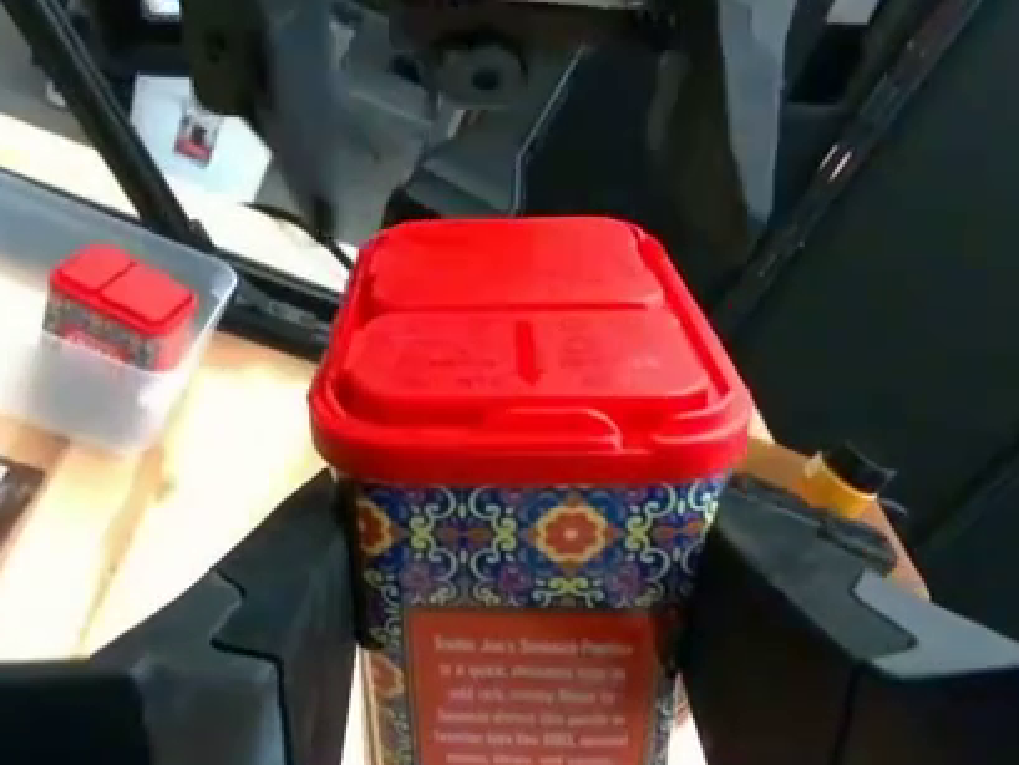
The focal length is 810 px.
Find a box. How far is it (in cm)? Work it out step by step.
Pixel: (531, 397)
Edges: (352, 513), (713, 513)
Apparent span = 713 - 352 = 361 px
Actual span ≈ 3.8 cm
Depth = focal length × actual span / apparent span = 810 × 3.8 / 361 = 8.5 cm
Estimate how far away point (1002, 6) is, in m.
1.00
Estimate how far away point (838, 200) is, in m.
1.16
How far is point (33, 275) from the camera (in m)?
0.49
